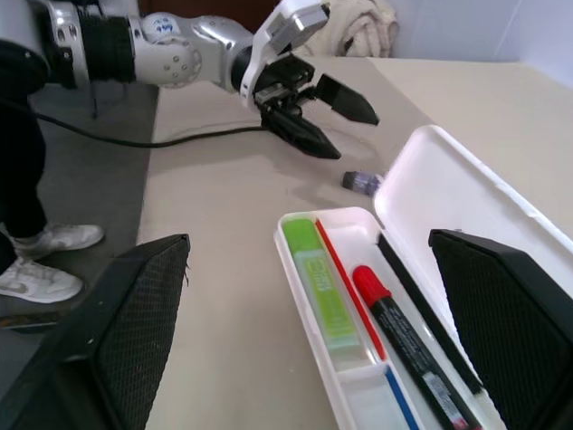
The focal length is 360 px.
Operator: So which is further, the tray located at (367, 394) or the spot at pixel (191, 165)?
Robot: the spot at pixel (191, 165)
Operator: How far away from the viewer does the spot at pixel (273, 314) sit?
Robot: 256 millimeters
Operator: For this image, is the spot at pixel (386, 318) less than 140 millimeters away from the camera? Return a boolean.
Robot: false
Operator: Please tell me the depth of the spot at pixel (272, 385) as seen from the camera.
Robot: 218 millimeters
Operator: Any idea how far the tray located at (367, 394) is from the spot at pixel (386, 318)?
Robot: 52 millimeters
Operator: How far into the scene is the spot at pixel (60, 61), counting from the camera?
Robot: 286 millimeters
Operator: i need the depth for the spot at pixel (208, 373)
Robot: 218 millimeters
